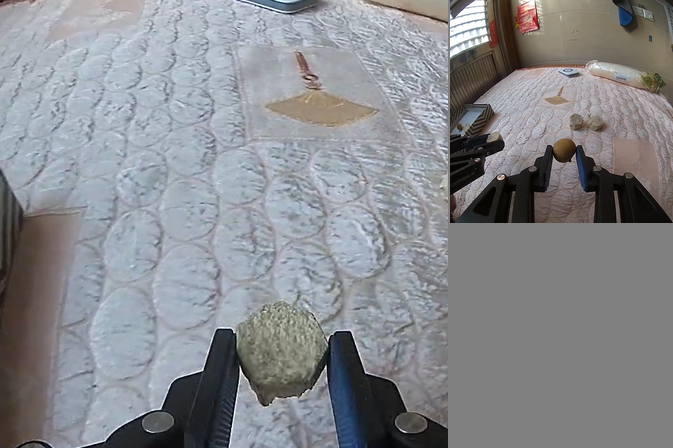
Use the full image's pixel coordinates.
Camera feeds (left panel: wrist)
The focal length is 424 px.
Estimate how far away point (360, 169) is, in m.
0.239
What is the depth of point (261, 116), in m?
0.267
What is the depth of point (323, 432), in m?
0.151
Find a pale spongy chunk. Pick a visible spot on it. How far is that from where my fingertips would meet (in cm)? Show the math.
Where the fingertips would meet: at (279, 356), depth ≈ 13.1 cm
Pale spongy chunk: at (281, 360), depth ≈ 11.2 cm
Forward = object depth - fingertip depth = 11.2 - 13.1 = -1.9 cm
Right of the fingertips ≈ 0.1 cm
Down from the fingertips ≈ -0.4 cm
Straight-line distance = sqrt(forward^2 + right^2 + down^2) = sqrt((-1.9)^2 + 0.1^2 + (-0.4)^2) = 1.9 cm
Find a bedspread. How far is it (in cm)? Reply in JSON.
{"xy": [218, 181], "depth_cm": 22.9}
